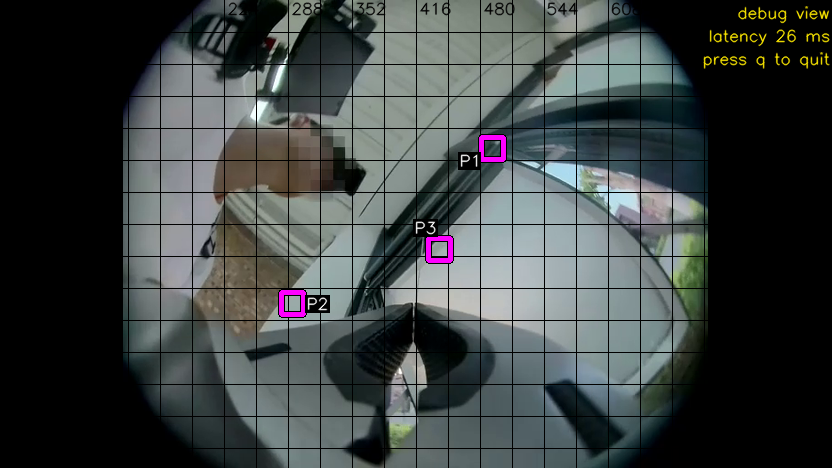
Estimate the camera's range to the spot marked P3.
~0.569 m

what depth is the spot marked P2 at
~0.376 m

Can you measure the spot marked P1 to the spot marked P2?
~0.933 m

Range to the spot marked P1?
~0.427 m

